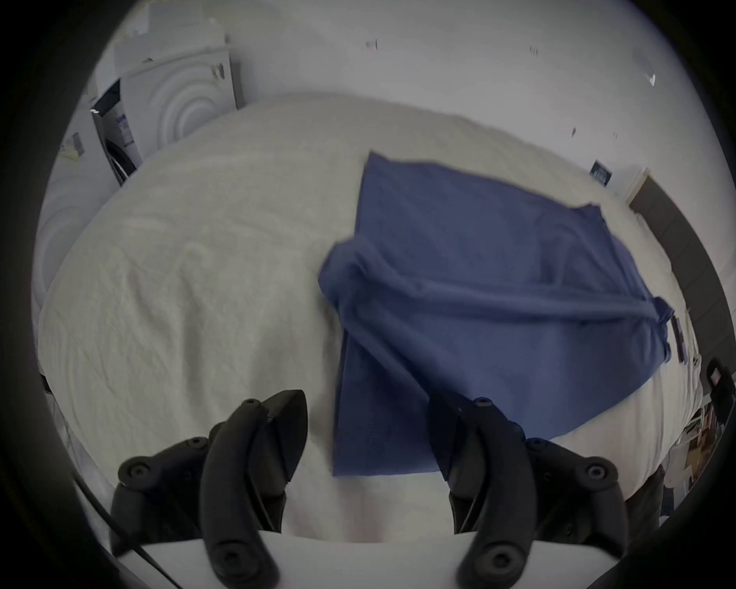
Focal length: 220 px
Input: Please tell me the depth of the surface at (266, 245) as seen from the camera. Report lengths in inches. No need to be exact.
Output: 7 inches
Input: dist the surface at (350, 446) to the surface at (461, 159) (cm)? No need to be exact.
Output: 42 centimetres
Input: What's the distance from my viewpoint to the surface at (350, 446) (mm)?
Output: 114 millimetres
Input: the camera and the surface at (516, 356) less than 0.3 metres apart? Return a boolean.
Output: true
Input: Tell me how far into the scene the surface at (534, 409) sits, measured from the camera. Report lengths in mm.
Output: 135 millimetres
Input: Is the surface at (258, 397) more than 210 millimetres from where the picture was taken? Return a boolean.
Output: false
